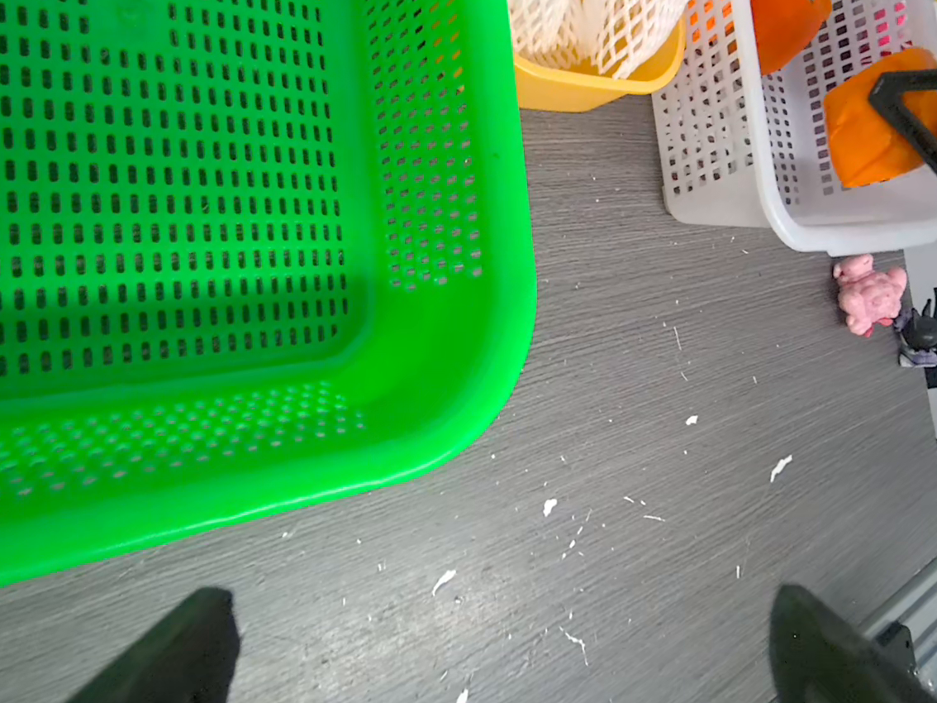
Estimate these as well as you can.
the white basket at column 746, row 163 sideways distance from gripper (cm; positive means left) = -15
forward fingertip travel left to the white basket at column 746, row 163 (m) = 0.26
